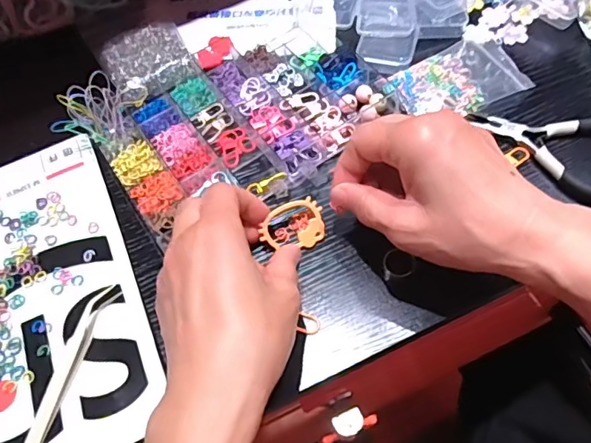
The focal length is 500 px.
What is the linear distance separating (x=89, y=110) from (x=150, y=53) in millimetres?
86

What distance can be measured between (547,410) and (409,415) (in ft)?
1.51

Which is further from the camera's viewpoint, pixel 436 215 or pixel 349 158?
pixel 349 158

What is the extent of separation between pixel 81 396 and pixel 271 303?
14.0 cm

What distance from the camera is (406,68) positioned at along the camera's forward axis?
15.76 inches

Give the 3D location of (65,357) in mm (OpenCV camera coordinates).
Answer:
(-144, 85, 316)

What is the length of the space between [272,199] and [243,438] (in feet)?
0.58

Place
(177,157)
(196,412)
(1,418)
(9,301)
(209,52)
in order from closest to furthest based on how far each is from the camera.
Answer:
(196,412) < (1,418) < (9,301) < (177,157) < (209,52)

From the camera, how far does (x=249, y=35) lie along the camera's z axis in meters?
0.44

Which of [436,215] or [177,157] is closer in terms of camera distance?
[436,215]

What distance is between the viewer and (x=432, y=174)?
258 millimetres

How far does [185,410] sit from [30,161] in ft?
0.86

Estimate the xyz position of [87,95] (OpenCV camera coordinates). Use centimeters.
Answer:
(-15.2, -9.2, 36.9)

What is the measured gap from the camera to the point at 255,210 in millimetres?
328

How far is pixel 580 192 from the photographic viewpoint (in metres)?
0.34

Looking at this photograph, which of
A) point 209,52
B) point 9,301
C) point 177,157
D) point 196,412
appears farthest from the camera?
point 209,52

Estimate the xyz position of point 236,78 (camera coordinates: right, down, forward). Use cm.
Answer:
(-4.9, -11.8, 41.5)

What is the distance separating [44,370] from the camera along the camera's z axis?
0.31 m

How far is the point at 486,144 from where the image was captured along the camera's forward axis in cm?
26.5

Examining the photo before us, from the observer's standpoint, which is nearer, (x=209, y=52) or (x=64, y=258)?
(x=64, y=258)

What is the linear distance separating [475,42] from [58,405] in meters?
0.41

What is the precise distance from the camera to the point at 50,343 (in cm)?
32.2

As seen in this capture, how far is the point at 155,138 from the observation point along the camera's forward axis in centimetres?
39.4
